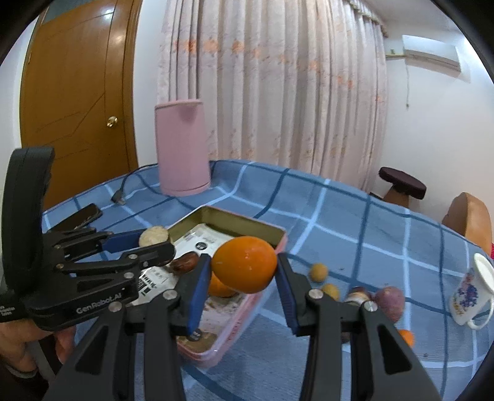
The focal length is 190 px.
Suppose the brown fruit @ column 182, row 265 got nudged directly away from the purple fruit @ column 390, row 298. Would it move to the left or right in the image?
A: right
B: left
B
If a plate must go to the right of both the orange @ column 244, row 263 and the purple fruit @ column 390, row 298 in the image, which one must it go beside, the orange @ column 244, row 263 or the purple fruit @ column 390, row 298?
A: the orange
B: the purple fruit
B
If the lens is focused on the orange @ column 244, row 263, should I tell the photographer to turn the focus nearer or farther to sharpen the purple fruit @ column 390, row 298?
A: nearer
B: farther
B
